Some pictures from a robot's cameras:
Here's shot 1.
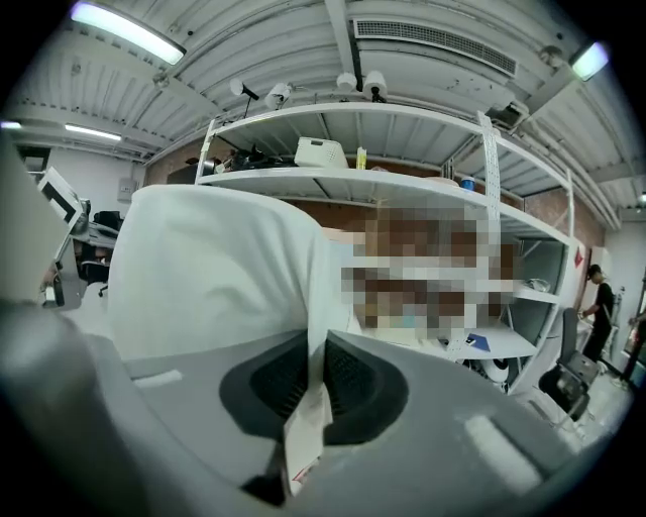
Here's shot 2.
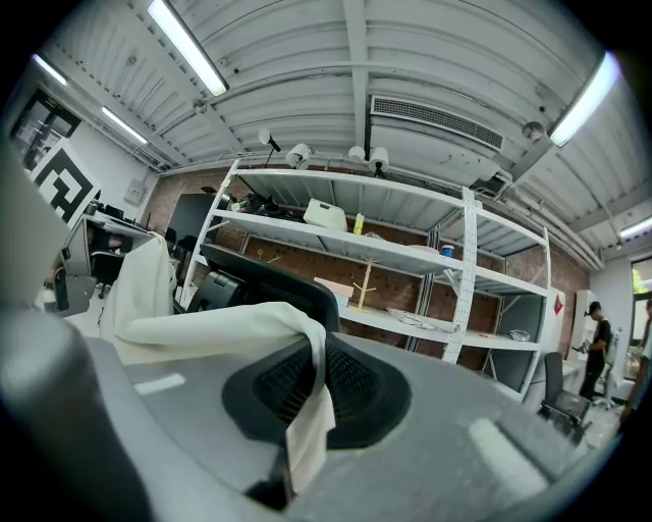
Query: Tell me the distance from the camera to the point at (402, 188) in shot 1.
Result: 65.5 cm
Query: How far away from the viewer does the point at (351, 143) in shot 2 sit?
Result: 168.1 cm
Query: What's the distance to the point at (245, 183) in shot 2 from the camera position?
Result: 136.2 cm
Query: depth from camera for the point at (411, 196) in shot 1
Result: 74.9 cm
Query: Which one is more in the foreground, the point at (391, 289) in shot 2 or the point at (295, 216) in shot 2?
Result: The point at (295, 216) in shot 2
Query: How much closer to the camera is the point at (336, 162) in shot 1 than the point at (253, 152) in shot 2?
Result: 116.1 cm
